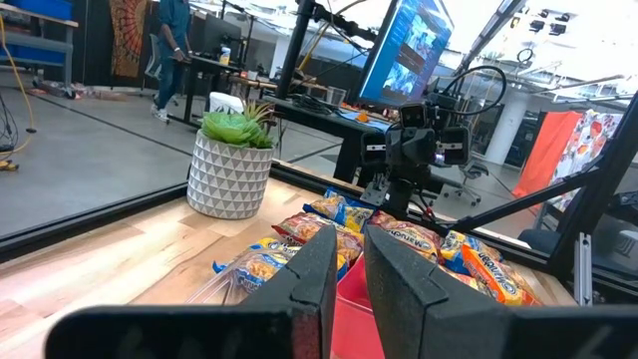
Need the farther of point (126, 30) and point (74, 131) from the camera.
point (126, 30)

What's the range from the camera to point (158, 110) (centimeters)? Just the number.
445

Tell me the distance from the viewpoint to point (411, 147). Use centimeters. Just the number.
53

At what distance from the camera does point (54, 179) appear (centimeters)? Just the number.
226

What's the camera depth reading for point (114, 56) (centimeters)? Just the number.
491

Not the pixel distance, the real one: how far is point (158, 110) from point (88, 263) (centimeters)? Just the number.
470

